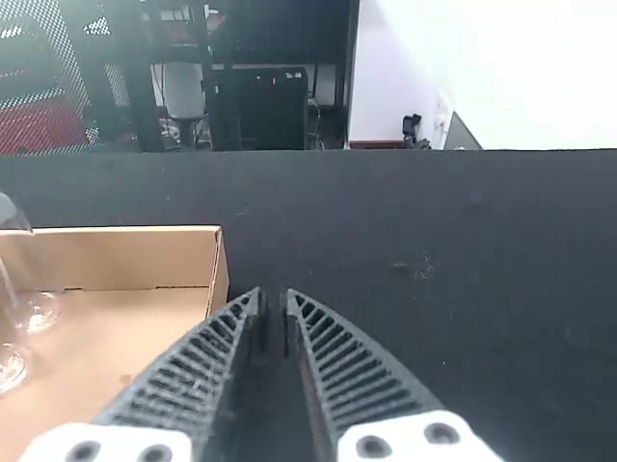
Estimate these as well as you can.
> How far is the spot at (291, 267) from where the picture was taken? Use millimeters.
Roughly 309 millimeters.
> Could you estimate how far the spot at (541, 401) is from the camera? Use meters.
Maybe 0.229 meters.
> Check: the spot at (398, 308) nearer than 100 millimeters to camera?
Nope
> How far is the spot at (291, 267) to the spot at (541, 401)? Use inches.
Estimated: 6.6 inches.
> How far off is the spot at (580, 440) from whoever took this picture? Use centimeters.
Approximately 21.3 centimeters.
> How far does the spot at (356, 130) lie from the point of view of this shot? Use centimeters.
Roughly 147.8 centimeters.
